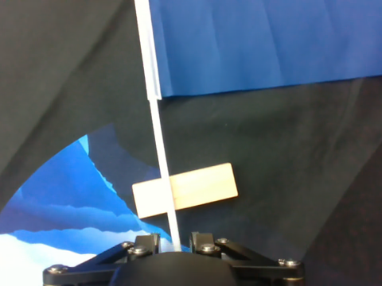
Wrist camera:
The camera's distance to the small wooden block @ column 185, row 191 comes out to 26.2 cm.
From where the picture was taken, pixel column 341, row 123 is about 28.3 cm away.
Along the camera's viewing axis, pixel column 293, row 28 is 28.4 cm out.
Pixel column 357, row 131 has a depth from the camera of 28.4 cm.
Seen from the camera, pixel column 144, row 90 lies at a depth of 27.5 cm.
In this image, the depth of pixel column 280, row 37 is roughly 28.3 cm.
